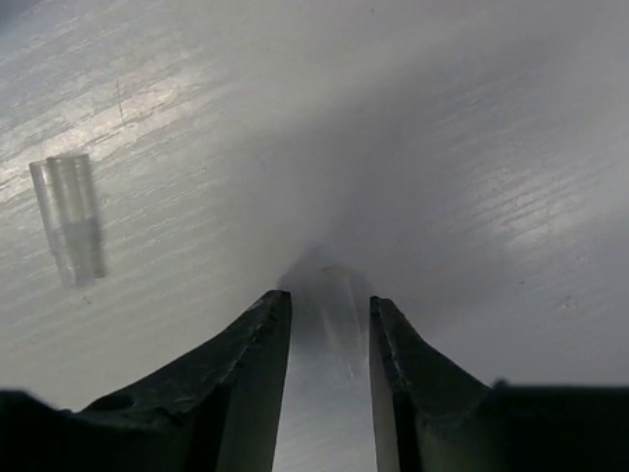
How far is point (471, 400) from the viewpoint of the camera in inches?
2.98

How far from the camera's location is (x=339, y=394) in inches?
6.31

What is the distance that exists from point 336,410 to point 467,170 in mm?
80

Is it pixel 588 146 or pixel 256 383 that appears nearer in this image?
pixel 256 383

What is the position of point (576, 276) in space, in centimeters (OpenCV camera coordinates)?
(7.6, 1.2, 15.3)

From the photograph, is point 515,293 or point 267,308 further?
point 515,293

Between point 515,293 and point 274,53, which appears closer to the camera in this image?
point 274,53

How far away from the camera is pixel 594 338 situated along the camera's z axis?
0.521ft

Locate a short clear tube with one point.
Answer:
[70,215]

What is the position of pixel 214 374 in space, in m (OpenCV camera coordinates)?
(-0.016, 0.022, 0.089)

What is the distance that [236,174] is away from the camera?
14.1 cm

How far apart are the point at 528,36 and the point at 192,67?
0.275 feet

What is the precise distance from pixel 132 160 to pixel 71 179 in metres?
0.016

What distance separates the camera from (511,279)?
152 millimetres

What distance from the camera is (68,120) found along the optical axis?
0.136 m

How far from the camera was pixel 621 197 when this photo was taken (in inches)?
5.79

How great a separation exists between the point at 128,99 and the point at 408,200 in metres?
0.075

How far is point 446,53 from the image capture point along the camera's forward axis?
0.135m
